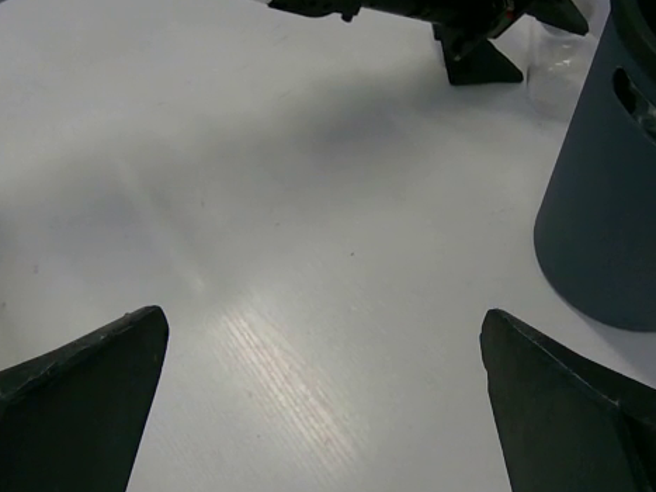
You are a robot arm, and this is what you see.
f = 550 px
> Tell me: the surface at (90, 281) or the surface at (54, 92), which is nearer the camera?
The surface at (90, 281) is nearer.
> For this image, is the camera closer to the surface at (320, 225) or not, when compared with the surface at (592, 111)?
Nope
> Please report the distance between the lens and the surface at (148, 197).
Estimated at 0.534 metres.
